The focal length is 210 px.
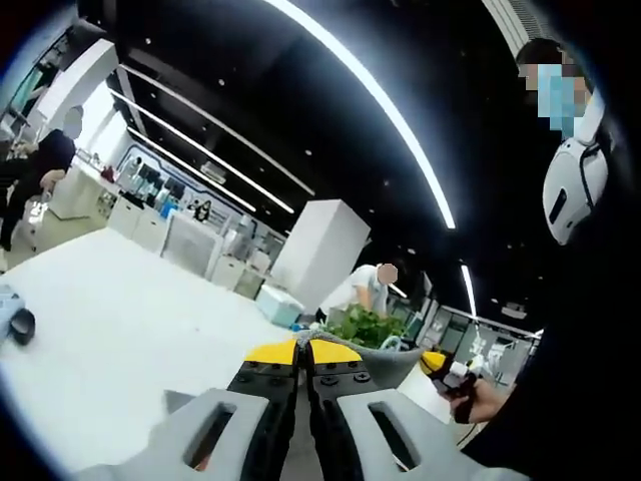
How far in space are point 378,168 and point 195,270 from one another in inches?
104.31

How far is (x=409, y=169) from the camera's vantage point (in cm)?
250.5

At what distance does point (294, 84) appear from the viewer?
2.031 m

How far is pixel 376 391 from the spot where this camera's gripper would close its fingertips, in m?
0.071

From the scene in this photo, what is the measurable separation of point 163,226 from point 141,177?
366.1 cm

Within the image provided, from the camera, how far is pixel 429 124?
1.634 meters

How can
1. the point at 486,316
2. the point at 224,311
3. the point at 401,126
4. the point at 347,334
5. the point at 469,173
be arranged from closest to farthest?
the point at 224,311
the point at 347,334
the point at 401,126
the point at 469,173
the point at 486,316

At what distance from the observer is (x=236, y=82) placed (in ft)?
7.316

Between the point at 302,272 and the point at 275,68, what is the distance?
3.169 metres

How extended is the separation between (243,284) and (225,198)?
3861 millimetres

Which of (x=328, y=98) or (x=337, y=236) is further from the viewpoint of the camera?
(x=337, y=236)

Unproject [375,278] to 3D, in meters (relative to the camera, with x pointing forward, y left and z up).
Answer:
(1.806, -0.573, -0.307)

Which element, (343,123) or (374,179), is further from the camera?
(374,179)

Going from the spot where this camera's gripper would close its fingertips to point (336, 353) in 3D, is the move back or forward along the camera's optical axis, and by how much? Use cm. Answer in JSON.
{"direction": "back", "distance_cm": 3.5}

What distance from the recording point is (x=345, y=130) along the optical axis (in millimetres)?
2455

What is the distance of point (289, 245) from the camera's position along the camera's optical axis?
4.416m

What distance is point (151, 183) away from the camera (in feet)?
14.201

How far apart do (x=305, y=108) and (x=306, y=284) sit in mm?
2810

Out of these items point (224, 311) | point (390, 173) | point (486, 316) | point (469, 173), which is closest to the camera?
point (224, 311)

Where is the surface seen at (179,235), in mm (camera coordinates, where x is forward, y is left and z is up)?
(1157, 822, 47)

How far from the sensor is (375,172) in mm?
2932

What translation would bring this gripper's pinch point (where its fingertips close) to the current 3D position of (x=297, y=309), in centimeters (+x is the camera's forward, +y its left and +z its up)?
(91.2, 6.0, -28.1)

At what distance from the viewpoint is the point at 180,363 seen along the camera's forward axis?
1.026ft

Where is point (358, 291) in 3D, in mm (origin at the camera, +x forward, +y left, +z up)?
(1747, -405, -406)

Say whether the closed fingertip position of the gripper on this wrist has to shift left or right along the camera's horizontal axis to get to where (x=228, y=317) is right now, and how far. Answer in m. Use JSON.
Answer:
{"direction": "left", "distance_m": 0.310}

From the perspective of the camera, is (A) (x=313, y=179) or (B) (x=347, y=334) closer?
(B) (x=347, y=334)

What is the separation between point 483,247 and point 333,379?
13.209ft
